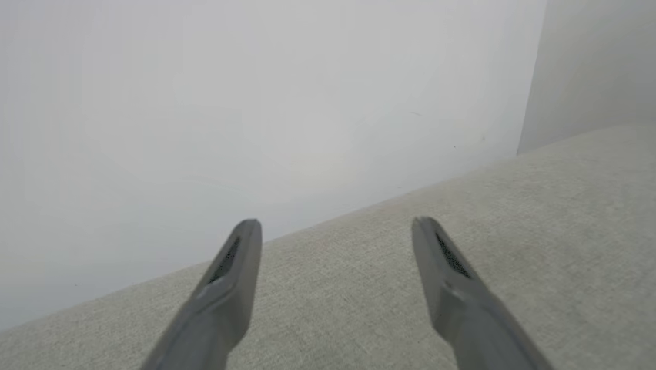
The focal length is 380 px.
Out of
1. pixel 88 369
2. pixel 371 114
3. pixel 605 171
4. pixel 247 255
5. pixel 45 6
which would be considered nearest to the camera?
pixel 247 255

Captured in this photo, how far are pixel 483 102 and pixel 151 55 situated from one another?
18.86 inches

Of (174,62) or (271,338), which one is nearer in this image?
(271,338)

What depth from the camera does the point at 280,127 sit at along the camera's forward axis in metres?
0.424

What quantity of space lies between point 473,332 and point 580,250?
222 mm

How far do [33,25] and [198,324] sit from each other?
320 mm

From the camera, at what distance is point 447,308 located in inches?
3.13

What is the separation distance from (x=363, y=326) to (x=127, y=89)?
280 millimetres

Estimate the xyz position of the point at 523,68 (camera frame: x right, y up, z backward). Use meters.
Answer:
(0.323, 0.192, -0.613)

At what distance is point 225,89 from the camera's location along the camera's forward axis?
0.377 meters

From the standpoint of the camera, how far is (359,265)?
25.0 cm

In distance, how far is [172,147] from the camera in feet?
1.212

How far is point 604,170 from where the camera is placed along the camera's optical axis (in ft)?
1.168

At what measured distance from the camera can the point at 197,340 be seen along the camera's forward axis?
0.071 metres

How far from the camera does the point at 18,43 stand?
0.280 meters

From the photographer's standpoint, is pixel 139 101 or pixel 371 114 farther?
pixel 371 114

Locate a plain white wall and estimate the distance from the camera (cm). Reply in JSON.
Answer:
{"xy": [155, 59], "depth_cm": 33.4}

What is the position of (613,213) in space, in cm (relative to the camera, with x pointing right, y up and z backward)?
(21.8, -2.2, -28.1)
